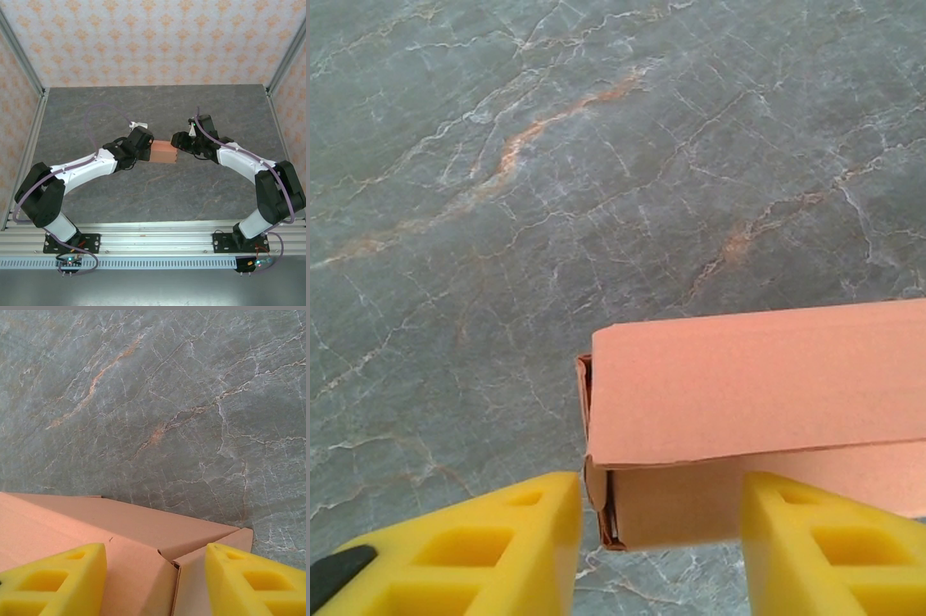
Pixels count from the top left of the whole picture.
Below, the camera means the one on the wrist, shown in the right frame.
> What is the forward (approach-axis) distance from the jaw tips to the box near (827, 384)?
Approx. 10 millimeters.
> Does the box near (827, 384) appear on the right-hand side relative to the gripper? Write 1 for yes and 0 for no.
1
